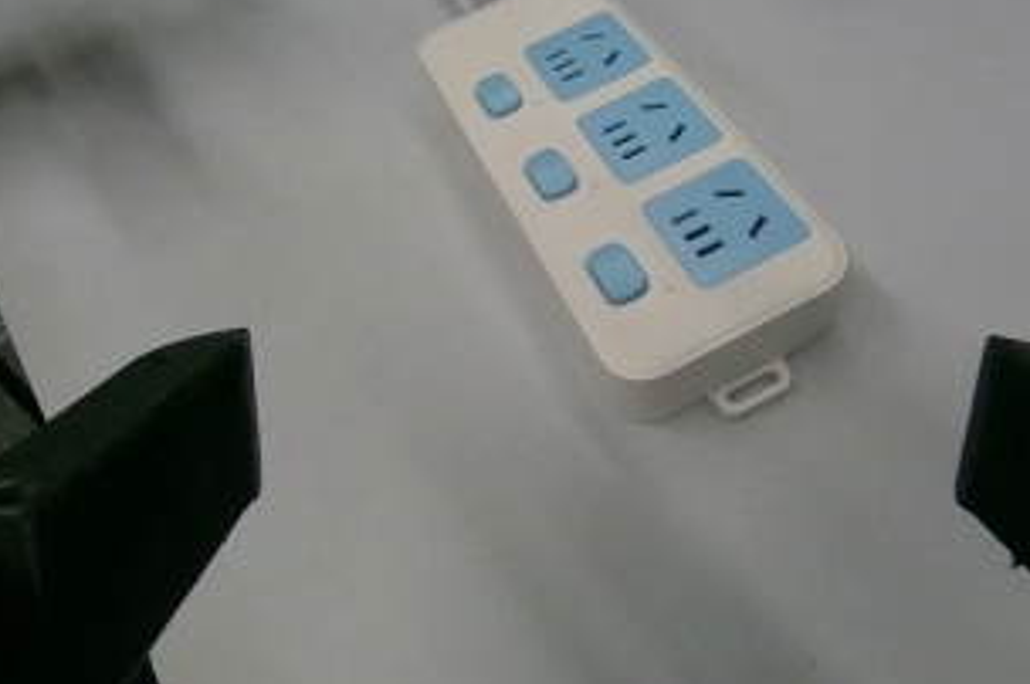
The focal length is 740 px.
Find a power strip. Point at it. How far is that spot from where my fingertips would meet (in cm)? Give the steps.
Where the fingertips would meet: pixel (589, 340), depth ≈ 11.2 cm
Power strip: pixel (689, 255), depth ≈ 19.8 cm
Ahead = object depth - fingertip depth = 19.8 - 11.2 = 8.6 cm
Right of the fingertips ≈ 3.4 cm
Down from the fingertips ≈ -1.8 cm
Total distance = sqrt(ahead^2 + right^2 + down^2) = sqrt(8.6^2 + 3.4^2 + (-1.8)^2) = 9.4 cm
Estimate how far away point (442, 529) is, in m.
0.202
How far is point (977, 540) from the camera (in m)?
0.173
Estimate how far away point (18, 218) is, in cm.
31.1
